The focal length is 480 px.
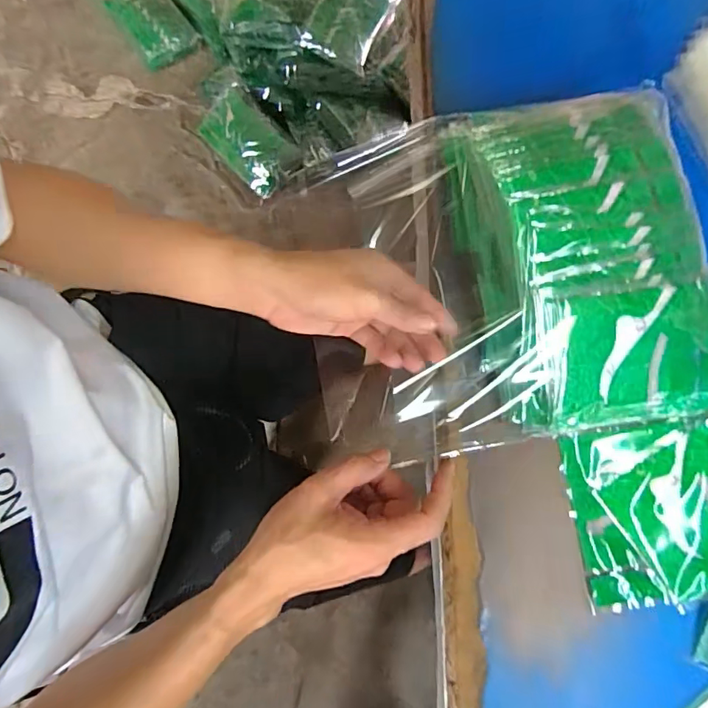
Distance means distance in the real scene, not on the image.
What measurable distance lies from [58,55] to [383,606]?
1.592 m

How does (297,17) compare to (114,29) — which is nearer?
(297,17)

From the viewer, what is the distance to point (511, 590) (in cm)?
38.5

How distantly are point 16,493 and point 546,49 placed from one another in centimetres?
77.4

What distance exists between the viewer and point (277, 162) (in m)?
1.140

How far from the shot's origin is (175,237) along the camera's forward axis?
36.0cm

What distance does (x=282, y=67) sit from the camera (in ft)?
3.714

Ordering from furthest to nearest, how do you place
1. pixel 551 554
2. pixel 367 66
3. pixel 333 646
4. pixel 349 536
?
pixel 367 66 → pixel 333 646 → pixel 551 554 → pixel 349 536

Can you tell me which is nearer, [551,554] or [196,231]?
[196,231]

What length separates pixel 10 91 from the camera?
3.989 feet

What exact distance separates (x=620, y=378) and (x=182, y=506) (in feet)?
1.382

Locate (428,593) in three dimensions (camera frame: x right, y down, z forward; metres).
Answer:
(0.150, 0.493, 1.001)

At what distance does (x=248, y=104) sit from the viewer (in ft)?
3.765

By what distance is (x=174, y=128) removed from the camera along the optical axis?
123.9 centimetres

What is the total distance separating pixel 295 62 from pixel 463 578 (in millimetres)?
1149

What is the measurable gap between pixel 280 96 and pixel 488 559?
3.776 feet

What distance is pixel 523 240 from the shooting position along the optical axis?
1.162ft

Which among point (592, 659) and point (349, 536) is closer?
point (349, 536)

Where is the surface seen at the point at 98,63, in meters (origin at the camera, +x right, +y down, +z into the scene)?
(-0.677, -0.766, 1.238)

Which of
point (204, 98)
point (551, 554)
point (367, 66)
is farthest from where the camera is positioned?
point (204, 98)

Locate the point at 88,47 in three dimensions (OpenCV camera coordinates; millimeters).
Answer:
(-707, -814, 1246)

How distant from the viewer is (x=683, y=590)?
1.262 ft

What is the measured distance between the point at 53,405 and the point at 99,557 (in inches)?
5.03
